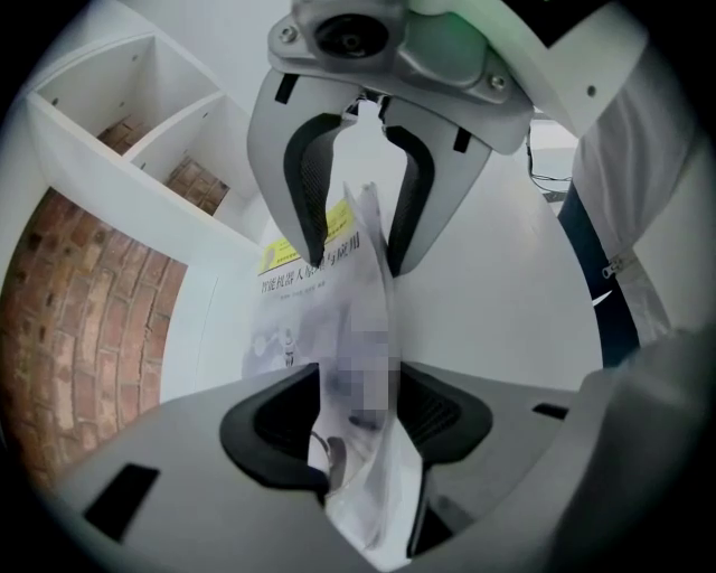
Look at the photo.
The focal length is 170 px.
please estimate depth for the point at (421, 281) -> 10.9 cm
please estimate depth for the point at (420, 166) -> 6.0 cm
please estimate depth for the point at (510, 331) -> 7.4 cm
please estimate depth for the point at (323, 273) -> 13.9 cm
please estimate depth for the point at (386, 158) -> 18.0 cm
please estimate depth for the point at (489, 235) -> 9.6 cm
